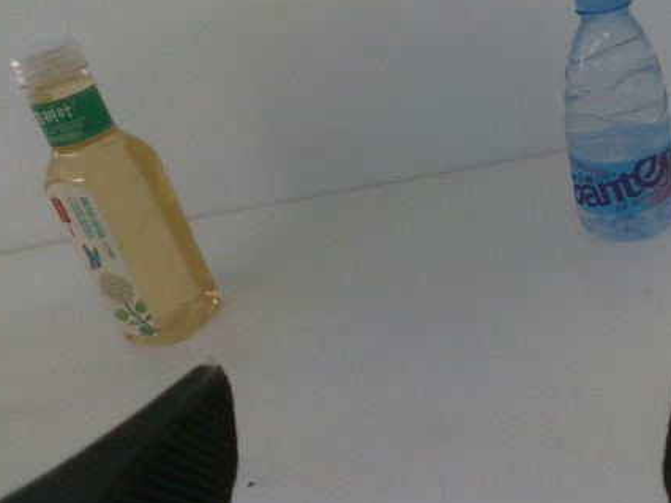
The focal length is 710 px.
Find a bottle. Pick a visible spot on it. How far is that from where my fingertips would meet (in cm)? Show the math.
Where the fingertips would meet: pixel (448, 425), depth ≈ 11.9 cm
Bottle: pixel (109, 194), depth ≈ 43.9 cm
Ahead = object depth − fingertip depth = 43.9 − 11.9 = 32.0 cm
Right of the fingertips ≈ -18.8 cm
Down from the fingertips ≈ -5.5 cm
Straight-line distance = √(ahead² + right² + down²) = √(32.0² + (-18.8)² + (-5.5)²) = 37.5 cm
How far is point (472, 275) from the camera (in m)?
0.473
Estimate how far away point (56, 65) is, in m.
0.419
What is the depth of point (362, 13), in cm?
56.9
